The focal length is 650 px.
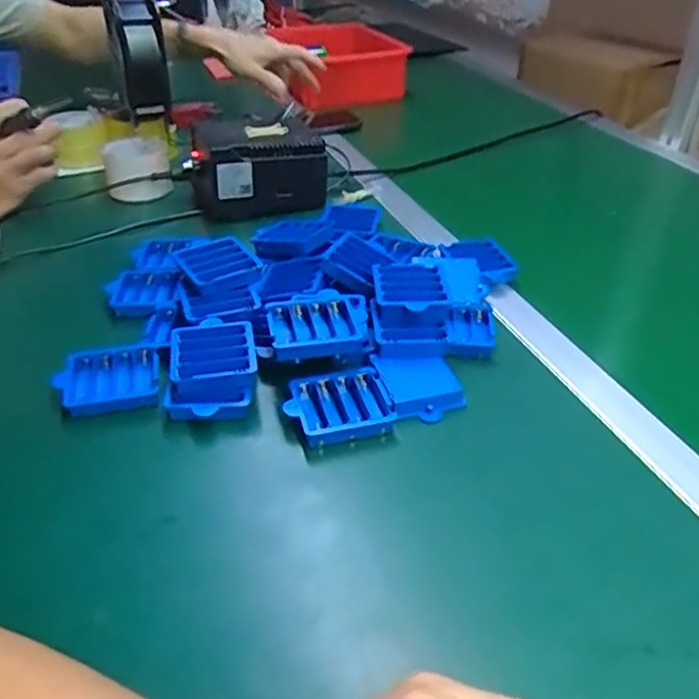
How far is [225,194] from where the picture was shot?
0.71m

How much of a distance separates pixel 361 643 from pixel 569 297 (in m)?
0.88

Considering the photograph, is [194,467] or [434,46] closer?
[194,467]

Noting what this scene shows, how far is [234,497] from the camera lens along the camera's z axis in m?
0.43

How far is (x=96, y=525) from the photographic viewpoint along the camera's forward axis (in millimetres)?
409

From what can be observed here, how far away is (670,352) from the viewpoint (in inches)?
42.99

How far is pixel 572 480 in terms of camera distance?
463 millimetres

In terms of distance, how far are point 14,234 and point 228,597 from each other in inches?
20.75

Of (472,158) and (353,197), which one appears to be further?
(472,158)

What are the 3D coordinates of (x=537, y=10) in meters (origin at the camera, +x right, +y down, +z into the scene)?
(0.548, -0.990, 1.901)

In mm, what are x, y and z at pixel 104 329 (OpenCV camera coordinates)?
(-211, -17, 561)

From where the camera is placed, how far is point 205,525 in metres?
0.41

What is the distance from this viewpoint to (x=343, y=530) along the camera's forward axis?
410 millimetres

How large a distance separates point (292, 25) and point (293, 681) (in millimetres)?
1153

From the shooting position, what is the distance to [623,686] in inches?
13.02

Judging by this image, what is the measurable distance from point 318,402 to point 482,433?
0.13 m

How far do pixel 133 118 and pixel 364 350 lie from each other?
490 mm

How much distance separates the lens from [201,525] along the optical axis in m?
0.41

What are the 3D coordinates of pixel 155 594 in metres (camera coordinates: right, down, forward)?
(-0.110, 0.139, 0.370)

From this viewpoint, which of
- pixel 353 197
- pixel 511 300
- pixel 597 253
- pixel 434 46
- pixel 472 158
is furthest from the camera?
pixel 434 46

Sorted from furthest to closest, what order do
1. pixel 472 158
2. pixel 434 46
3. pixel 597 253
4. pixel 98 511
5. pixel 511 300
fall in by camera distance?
1. pixel 434 46
2. pixel 597 253
3. pixel 472 158
4. pixel 511 300
5. pixel 98 511

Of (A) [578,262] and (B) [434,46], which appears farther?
(B) [434,46]

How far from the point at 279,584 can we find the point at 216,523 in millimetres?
60
